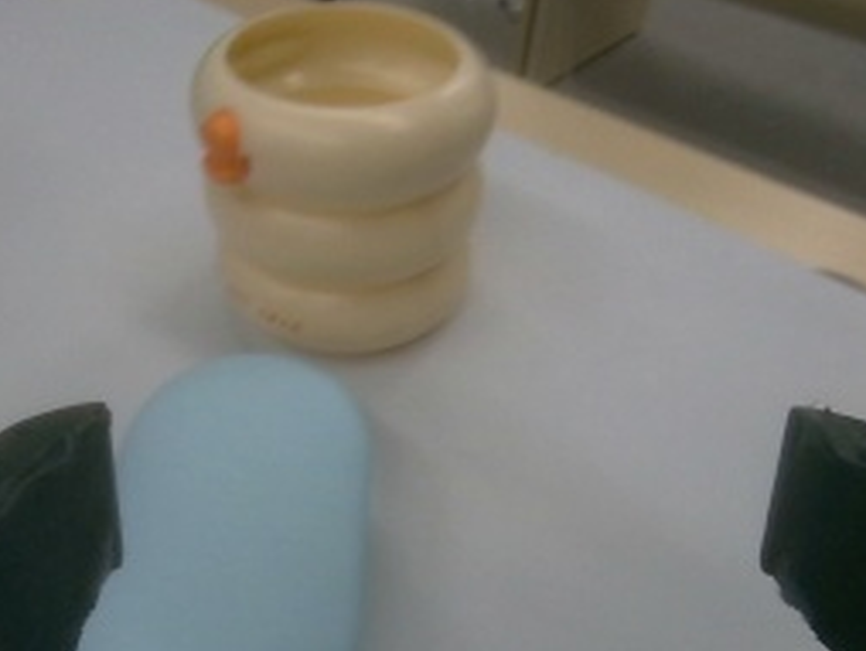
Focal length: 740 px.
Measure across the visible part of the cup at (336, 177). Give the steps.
Actual size ≈ 9.3 cm
Edge pixels: (206, 177), (479, 177)
Size in the image = 479 − 206 = 273 px
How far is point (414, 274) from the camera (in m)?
0.265
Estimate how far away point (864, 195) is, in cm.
163.8
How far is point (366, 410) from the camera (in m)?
0.275
